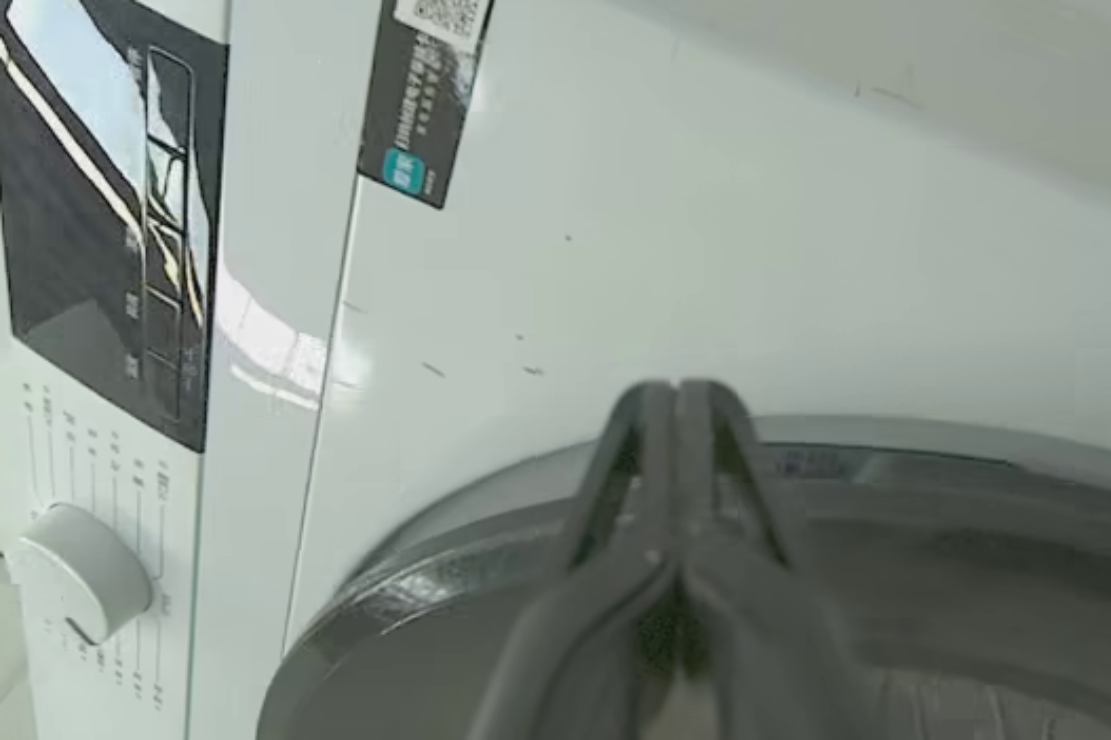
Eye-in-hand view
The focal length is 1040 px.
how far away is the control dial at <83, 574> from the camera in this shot 15.5 inches
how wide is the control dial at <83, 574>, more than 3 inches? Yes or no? no
